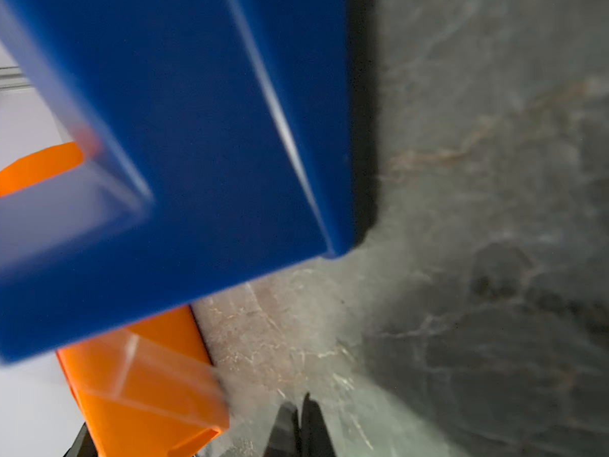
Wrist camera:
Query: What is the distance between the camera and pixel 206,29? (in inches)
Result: Maybe 1.7 inches.
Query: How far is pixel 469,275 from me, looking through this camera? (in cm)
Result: About 6.1 centimetres from the camera.
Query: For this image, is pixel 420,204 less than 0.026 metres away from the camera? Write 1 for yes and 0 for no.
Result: 0
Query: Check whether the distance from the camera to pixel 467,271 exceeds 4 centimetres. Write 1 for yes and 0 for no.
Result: 1
